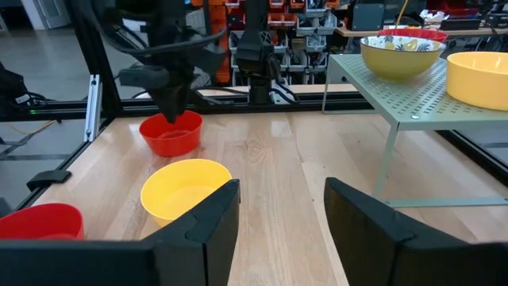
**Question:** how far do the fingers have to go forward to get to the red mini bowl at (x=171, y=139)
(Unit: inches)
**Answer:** Approximately 12.9 inches.

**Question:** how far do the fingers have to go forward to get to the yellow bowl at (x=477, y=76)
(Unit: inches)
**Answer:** Approximately 8.3 inches.

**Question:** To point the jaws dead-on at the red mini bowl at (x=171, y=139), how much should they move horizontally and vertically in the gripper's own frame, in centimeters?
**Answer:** It's 15.7 centimeters to the left and 9.4 centimeters down in the gripper's frame.

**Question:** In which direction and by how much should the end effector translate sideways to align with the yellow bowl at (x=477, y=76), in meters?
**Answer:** 0.248 meters to the right, approximately.

